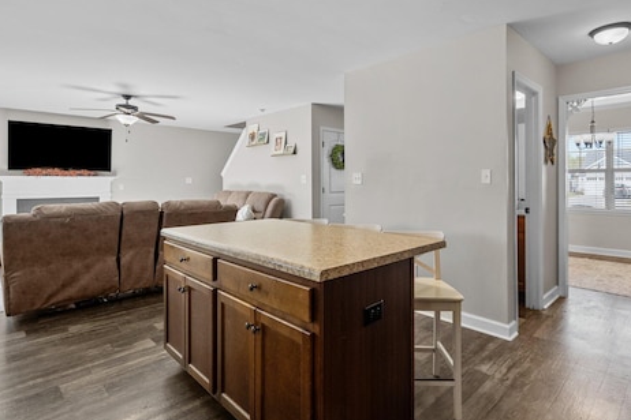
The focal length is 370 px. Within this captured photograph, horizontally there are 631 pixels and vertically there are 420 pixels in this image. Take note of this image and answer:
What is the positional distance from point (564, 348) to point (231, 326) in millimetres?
2354

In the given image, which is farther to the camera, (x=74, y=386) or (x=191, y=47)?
(x=191, y=47)

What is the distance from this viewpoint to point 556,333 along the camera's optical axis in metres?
2.85

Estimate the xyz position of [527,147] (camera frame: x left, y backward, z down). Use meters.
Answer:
(-2.00, -3.36, -0.59)

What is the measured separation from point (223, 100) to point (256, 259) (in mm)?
4516

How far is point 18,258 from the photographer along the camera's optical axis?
315cm

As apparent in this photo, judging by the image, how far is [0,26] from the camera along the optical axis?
2.87 meters

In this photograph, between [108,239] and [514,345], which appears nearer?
[514,345]

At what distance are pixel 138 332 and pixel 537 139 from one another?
3.75 meters

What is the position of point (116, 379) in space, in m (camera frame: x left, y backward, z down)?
(1.16, -2.30, 0.99)

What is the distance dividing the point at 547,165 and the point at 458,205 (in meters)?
1.20

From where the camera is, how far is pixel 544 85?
332cm

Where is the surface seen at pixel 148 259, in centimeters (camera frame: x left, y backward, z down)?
(163, -377, 48)

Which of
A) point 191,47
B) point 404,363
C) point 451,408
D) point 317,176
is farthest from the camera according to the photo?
point 317,176

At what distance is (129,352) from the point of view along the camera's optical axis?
2644 millimetres

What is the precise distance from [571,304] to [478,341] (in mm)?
1427

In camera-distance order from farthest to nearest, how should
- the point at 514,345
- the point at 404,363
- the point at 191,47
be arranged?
the point at 191,47 > the point at 514,345 > the point at 404,363

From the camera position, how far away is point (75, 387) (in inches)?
87.4

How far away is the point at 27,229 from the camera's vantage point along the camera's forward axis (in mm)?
3151

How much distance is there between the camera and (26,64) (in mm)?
3838

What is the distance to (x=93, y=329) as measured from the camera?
306 centimetres

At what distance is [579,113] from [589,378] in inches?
196

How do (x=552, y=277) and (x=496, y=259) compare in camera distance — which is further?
(x=552, y=277)
